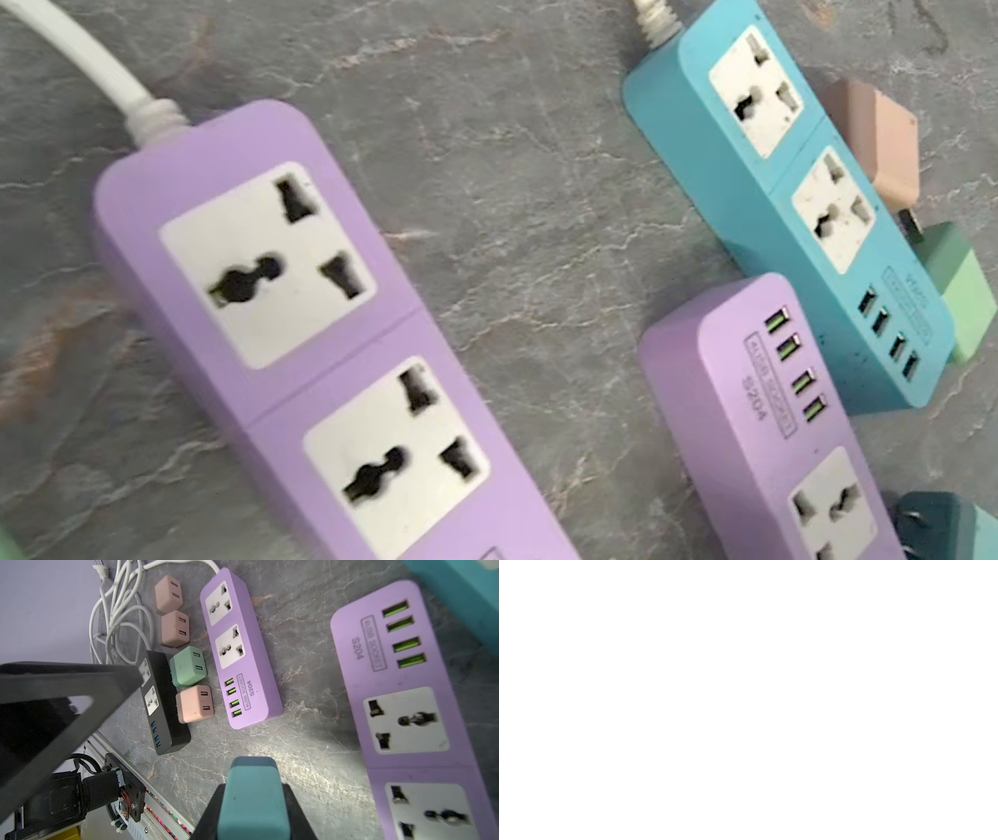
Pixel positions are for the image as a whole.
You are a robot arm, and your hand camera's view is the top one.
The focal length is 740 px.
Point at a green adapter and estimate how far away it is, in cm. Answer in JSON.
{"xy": [962, 292], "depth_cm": 31.3}
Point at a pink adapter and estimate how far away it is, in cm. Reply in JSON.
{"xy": [869, 144], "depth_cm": 29.0}
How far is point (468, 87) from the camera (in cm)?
22.9
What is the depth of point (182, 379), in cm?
17.7
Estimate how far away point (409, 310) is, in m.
0.178
